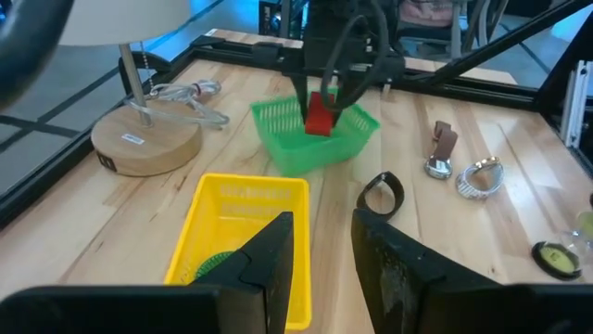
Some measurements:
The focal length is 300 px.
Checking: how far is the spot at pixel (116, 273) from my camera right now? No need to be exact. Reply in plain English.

The camera depth at the spot at pixel (116, 273) is 29 centimeters.

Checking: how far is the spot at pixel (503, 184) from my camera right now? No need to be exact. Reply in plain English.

The camera depth at the spot at pixel (503, 184) is 43 centimeters.

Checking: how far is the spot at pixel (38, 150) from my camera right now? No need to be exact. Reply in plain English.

The camera depth at the spot at pixel (38, 150) is 165 centimeters.

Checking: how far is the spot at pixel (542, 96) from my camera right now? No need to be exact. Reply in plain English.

The camera depth at the spot at pixel (542, 96) is 58 centimeters.

